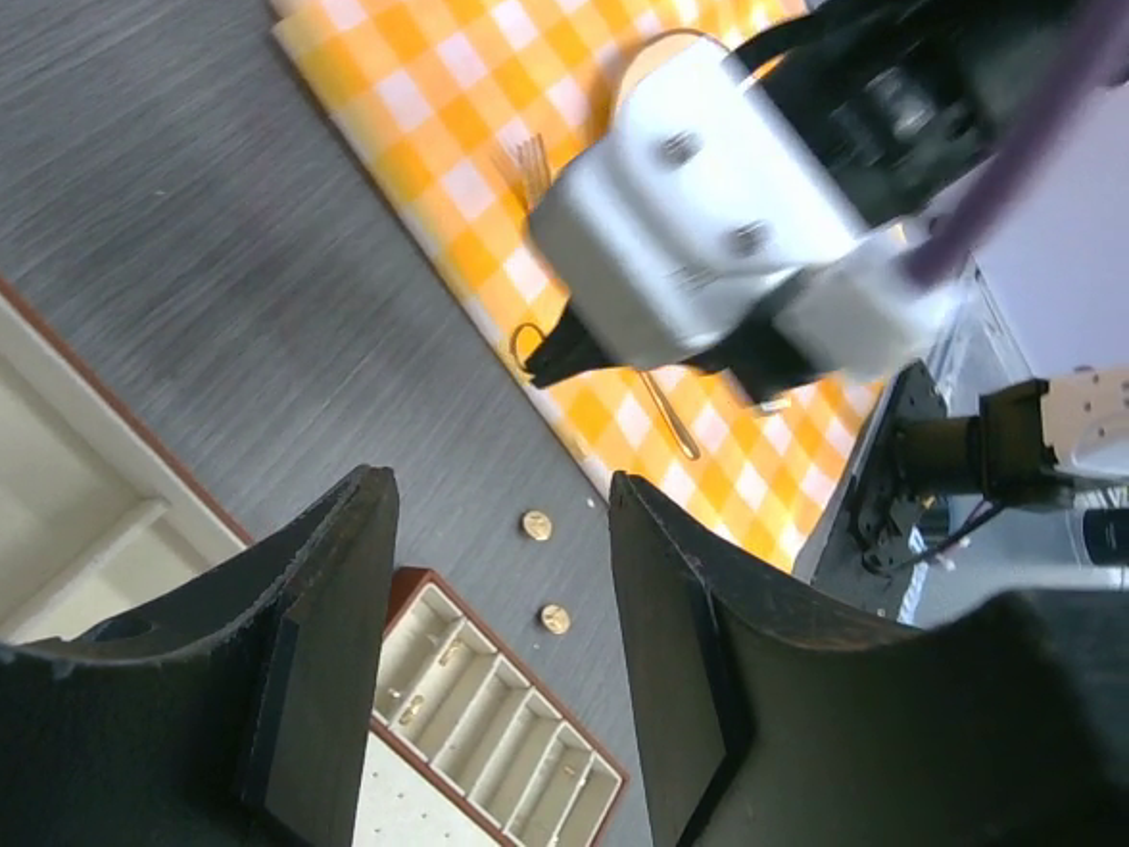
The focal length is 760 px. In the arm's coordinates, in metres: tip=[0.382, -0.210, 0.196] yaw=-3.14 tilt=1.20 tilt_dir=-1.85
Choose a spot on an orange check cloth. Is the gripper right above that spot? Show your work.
Orange check cloth: pixel (452, 41)
Going straight down, the gripper lands at: (229, 525)
Offset right in the image ≈ 0.086 m
Offset up in the image ≈ 0.249 m
Image right, in the arm's axes = (cos(yaw), sin(yaw)) = (cos(-3.14), sin(-3.14)) = (-1.000, -0.002)
Image up, in the arm's axes = (-sin(yaw), cos(yaw)) = (0.002, -1.000)
Move = offset right × image right + offset up × image up = 0.086 × (-1.000, -0.002) + 0.249 × (0.002, -1.000) = (-0.086, -0.249) m
New position = tip + move = (0.382, -0.210) + (-0.086, -0.249) = (0.296, -0.459) m
Length of the move = √((-0.086)² + (-0.249)²) = 0.263 m
Lined up (within 0.02 m)? 0.263 ≥ 0.02, so no
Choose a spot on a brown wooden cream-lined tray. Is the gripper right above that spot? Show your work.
Brown wooden cream-lined tray: pixel (469, 717)
Going straight down, the gripper lands at: (229, 525)
Offset right in the image ≈ 0.110 m
Offset up in the image ≈ -0.080 m
Image right, in the arm's axes = (cos(yaw), sin(yaw)) = (cos(-3.14), sin(-3.14)) = (-1.000, -0.002)
Image up, in the arm's axes = (-sin(yaw), cos(yaw)) = (0.002, -1.000)
Move = offset right × image right + offset up × image up = 0.110 × (-1.000, -0.002) + (-0.080) × (0.002, -1.000) = (-0.110, 0.080) m
New position = tip + move = (0.382, -0.210) + (-0.110, 0.080) = (0.272, -0.130) m
Length of the move = √((-0.110)² + 0.080²) = 0.136 m
Lined up (within 0.02 m)? 0.136 ≥ 0.02, so no
